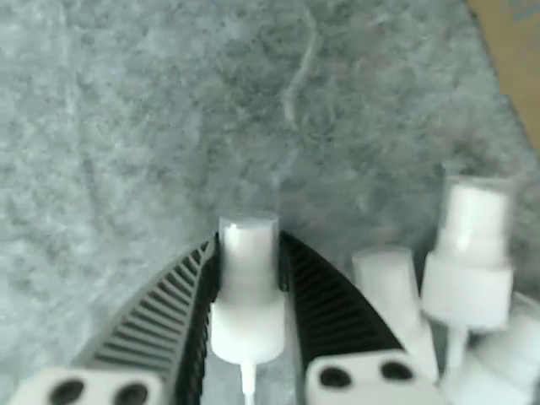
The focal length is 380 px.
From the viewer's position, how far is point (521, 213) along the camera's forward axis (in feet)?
0.392

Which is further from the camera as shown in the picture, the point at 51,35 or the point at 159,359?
the point at 51,35

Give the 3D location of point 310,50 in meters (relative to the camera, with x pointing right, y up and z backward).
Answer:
(0.012, 0.047, -0.113)

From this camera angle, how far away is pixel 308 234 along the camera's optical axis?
12.7 cm

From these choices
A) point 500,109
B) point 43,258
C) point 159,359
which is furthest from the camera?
point 43,258

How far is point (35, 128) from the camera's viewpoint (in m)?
0.126

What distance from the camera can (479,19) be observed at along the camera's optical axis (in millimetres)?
106

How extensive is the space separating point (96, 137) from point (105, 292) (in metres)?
0.055

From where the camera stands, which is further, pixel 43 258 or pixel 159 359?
pixel 43 258

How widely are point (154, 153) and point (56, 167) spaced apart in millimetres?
34

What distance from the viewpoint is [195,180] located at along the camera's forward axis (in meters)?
0.125

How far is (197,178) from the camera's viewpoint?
12.5cm

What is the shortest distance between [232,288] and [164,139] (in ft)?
0.173

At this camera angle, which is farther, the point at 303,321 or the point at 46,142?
the point at 46,142

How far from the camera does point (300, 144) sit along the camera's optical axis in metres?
0.119

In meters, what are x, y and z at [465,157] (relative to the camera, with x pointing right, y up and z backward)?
(0.060, 0.015, -0.117)

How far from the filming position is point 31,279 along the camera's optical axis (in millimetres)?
140

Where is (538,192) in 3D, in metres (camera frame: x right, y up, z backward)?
(0.083, 0.005, -0.117)

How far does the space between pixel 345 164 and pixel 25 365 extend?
0.145m

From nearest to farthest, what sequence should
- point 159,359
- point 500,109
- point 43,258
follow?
1. point 159,359
2. point 500,109
3. point 43,258

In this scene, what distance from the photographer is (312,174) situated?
0.399ft

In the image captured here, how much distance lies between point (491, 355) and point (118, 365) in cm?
10.9

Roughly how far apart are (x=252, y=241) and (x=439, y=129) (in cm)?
6.5
